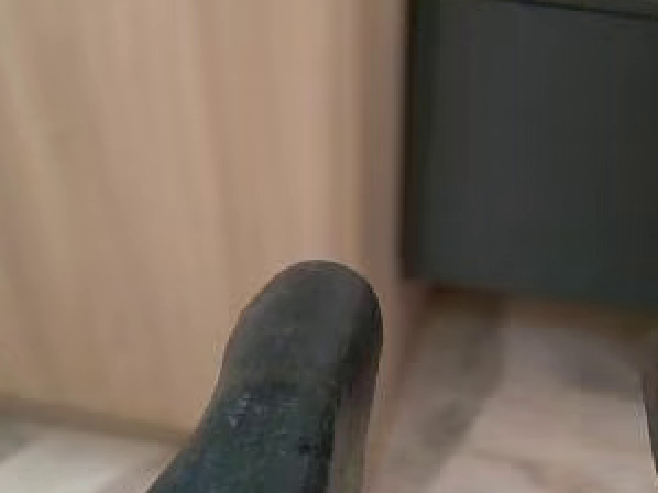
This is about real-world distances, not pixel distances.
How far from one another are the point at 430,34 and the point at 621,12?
0.177 meters

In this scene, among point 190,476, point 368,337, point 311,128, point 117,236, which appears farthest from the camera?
point 117,236

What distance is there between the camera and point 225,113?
754mm

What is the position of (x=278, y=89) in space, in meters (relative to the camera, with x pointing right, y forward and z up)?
(-0.038, 0.727, 0.125)

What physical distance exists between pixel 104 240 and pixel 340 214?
0.239 metres

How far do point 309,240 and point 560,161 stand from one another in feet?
0.878

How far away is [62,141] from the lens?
0.820m

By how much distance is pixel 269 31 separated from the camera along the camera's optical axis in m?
0.701

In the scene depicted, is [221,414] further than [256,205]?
No

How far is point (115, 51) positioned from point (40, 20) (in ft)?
0.208

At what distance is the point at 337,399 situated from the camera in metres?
0.077

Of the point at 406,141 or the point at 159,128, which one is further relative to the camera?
the point at 406,141

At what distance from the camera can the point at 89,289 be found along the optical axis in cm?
91.1

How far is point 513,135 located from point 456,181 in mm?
80

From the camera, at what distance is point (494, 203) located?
0.913 metres

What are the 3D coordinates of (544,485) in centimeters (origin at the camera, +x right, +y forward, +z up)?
(25.5, 102.0, -28.3)

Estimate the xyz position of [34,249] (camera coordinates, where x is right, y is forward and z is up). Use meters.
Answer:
(-0.280, 0.902, -0.004)

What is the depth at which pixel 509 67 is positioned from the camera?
83.6 centimetres

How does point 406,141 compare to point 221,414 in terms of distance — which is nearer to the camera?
point 221,414

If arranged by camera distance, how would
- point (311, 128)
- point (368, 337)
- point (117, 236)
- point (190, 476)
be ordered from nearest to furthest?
point (190, 476), point (368, 337), point (311, 128), point (117, 236)

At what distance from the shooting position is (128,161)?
0.810 m

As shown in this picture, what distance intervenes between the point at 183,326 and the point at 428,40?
14.42 inches

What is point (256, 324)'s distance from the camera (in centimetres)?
9.2
